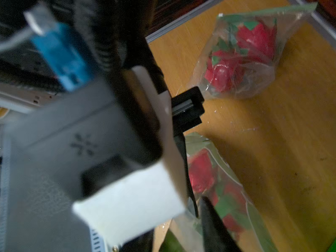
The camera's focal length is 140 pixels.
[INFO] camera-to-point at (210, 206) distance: 3.4 inches
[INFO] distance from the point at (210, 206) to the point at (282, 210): 13.8 inches
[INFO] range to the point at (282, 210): 12.2 inches
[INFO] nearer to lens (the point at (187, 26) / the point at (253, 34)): the point at (253, 34)
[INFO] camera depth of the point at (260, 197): 13.0 inches
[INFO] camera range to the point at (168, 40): 21.0 inches
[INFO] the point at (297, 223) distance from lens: 11.7 inches
